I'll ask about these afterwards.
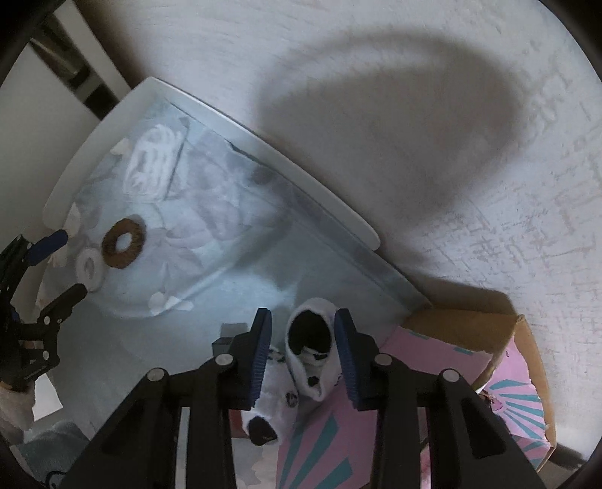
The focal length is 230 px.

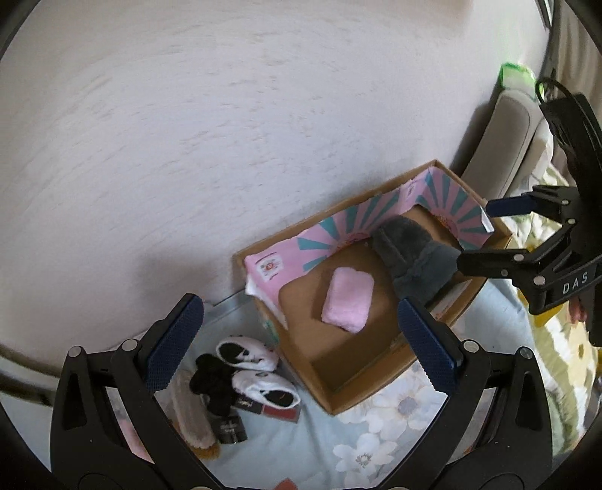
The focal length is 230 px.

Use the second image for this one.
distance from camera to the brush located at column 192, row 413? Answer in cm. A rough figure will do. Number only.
20

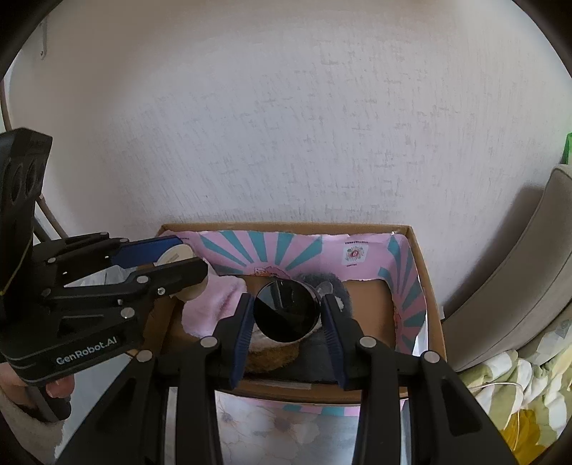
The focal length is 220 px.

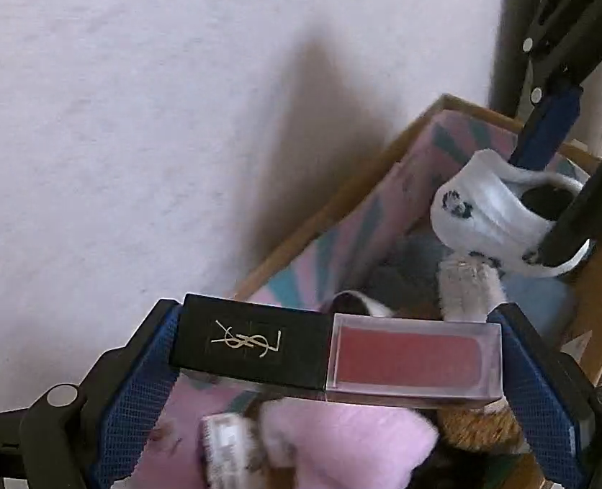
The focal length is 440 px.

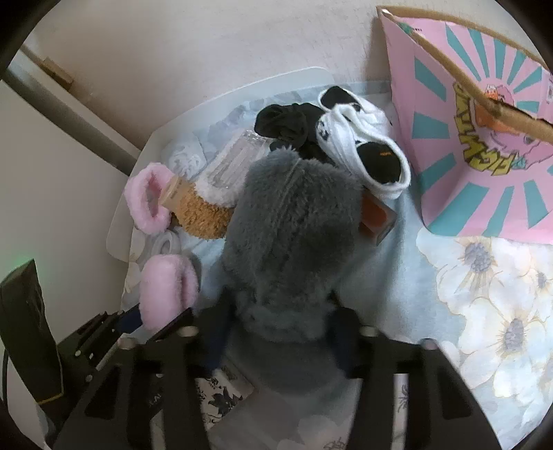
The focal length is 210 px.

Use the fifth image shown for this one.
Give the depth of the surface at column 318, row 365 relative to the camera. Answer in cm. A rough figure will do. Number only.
10

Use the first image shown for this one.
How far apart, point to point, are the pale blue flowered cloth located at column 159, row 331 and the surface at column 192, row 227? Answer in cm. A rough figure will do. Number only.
9

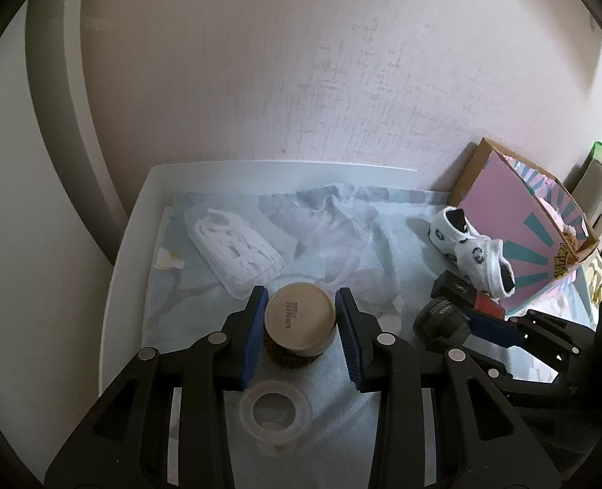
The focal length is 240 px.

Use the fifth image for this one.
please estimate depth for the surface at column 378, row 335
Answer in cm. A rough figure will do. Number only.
7

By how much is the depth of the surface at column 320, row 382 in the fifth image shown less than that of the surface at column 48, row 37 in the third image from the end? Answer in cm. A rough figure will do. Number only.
3

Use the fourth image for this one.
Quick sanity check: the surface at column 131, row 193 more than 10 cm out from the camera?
yes

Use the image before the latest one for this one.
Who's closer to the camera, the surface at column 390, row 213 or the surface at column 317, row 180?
surface at column 317, row 180

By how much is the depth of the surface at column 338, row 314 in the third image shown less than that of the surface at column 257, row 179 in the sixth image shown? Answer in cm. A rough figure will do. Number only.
13

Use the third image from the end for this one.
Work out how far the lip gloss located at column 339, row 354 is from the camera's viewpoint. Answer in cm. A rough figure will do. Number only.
10

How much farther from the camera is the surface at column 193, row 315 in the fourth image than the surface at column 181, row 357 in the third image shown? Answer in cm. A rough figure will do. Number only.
4

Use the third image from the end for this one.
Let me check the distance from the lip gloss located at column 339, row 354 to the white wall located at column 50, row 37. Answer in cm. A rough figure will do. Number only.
15

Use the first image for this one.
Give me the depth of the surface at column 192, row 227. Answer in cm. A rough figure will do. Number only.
17

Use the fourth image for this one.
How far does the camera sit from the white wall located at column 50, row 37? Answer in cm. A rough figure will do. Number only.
14

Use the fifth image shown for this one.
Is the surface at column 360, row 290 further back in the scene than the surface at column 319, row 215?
yes

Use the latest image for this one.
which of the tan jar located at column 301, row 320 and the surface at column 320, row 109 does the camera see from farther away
surface at column 320, row 109

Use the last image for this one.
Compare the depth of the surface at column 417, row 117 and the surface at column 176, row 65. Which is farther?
surface at column 417, row 117

